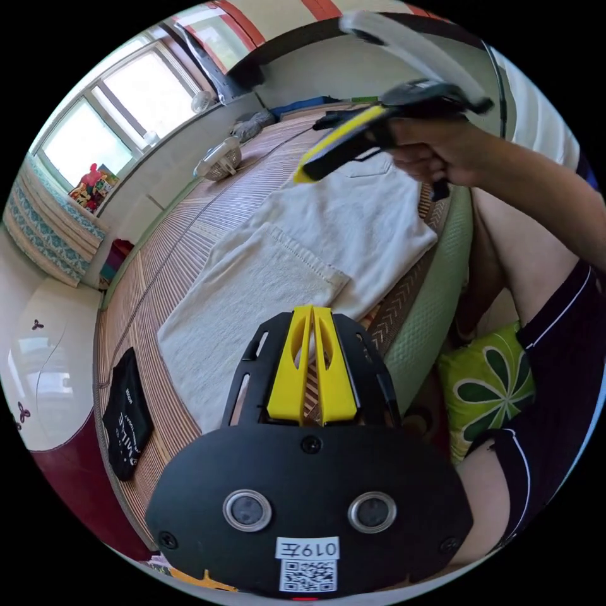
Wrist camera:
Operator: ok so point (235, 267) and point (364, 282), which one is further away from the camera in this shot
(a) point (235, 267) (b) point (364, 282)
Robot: a
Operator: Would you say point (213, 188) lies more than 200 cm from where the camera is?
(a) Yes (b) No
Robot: b
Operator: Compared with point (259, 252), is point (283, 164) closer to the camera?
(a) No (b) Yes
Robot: a
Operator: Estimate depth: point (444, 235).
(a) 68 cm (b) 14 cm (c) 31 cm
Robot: c
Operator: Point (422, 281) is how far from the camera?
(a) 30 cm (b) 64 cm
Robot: a
